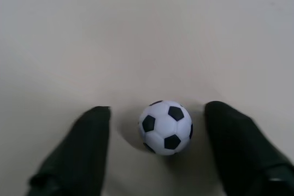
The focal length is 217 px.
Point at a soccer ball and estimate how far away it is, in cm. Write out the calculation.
Location: (165, 127)
Endpoints: (165, 100), (165, 155)
Span in pixels = 155 − 100 = 55 px
Real span ≈ 2.2 cm
Distance from the camera = focal length × real span ÷ span in pixels = 217 × 2.2 ÷ 55 = 8.7 cm
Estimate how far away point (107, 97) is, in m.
0.108
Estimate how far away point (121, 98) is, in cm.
10.7
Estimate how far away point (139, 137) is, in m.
0.097
